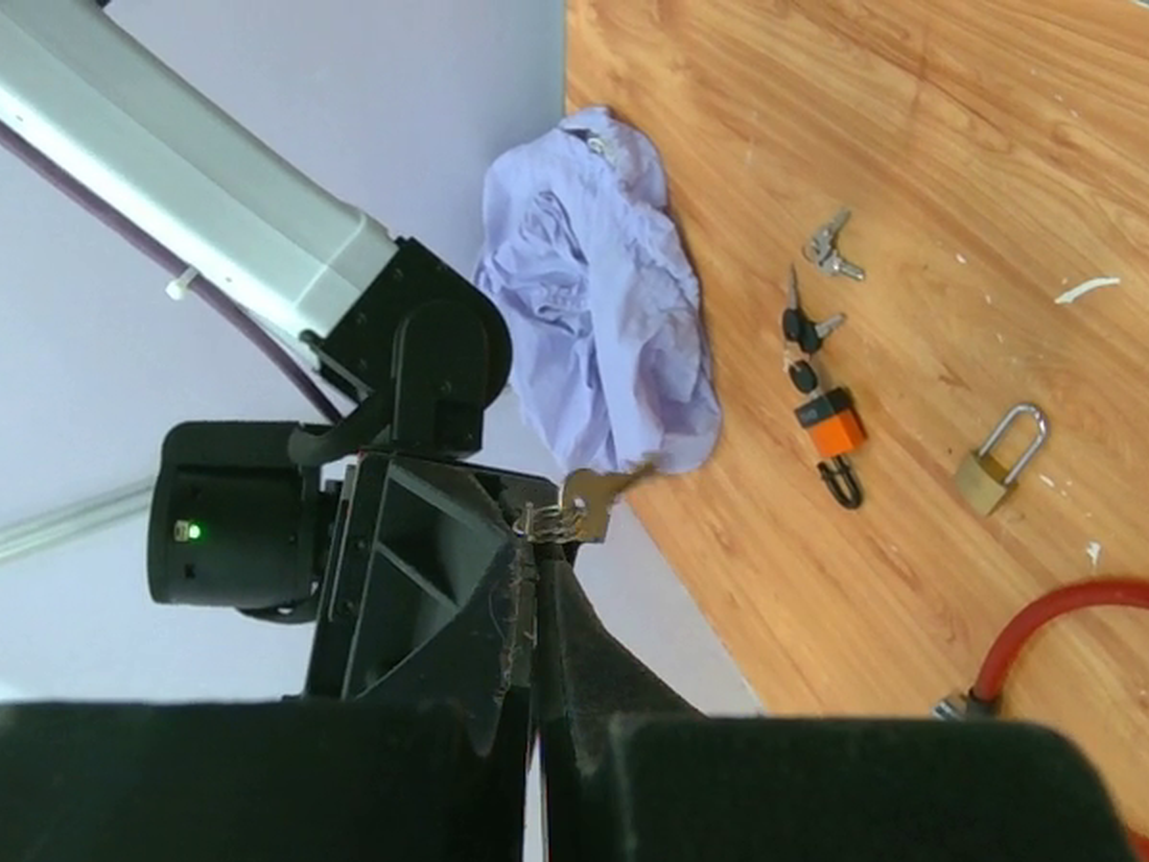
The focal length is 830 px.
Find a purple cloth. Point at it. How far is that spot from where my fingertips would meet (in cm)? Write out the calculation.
Where the fingertips would meet: pixel (540, 572), depth ≈ 14.9 cm
Purple cloth: pixel (589, 288), depth ≈ 76.4 cm
Ahead = object depth − fingertip depth = 76.4 − 14.9 = 61.5 cm
Right of the fingertips ≈ 4.3 cm
Down from the fingertips ≈ -18.4 cm
Distance = √(ahead² + right² + down²) = √(61.5² + 4.3² + (-18.4)²) = 64.3 cm
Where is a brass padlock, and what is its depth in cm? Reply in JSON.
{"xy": [996, 461], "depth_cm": 46.2}
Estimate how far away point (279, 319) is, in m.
0.310
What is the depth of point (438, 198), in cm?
93.4
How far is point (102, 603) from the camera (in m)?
0.968
